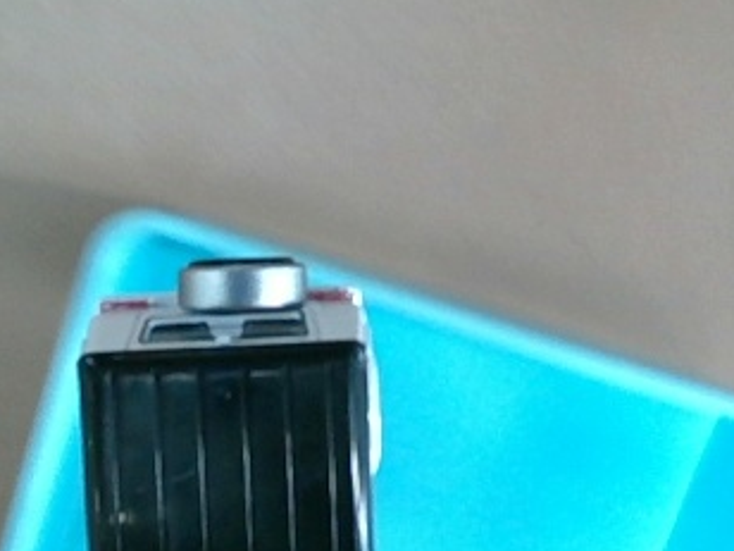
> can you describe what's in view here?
a toy vehicle with a ridged black top and a silvery spare wheel on its back end sits in the lower left. it's over a bright blue bin or tray, and there's a plain greyish-brown surface beyond the rim. the picture is a bit blurry.
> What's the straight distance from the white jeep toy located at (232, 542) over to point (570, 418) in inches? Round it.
About 9 inches, straight-line.
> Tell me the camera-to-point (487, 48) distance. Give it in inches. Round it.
12 inches from the camera.
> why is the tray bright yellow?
it's not yellow, it's bright blue.
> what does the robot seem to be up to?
it seems to be picking up a toy vehicle from a bin or placing it there, though the photo doesn't show which.
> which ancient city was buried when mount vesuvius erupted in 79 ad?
pompeii was buried by the eruption, along with nearby herculaneum.
